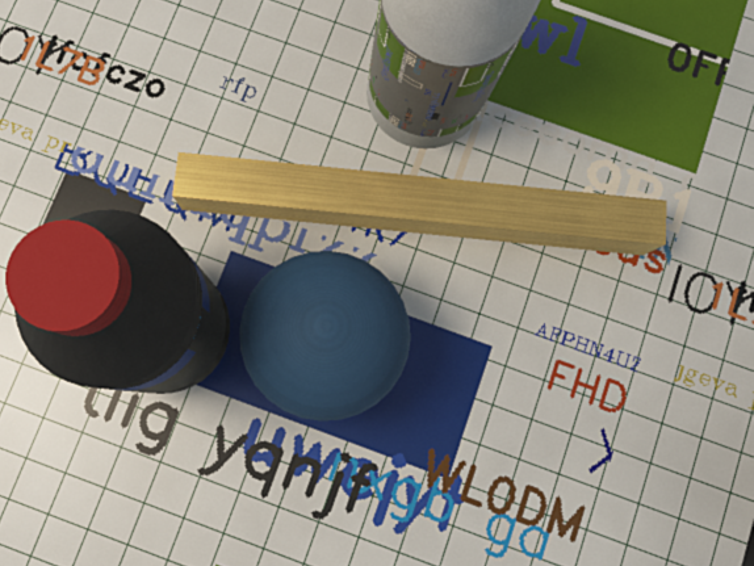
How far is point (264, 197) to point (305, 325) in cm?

7.6

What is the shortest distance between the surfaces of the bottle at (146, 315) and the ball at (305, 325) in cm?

0.9

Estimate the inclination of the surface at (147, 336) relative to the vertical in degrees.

32

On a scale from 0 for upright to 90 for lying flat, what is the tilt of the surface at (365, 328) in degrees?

66

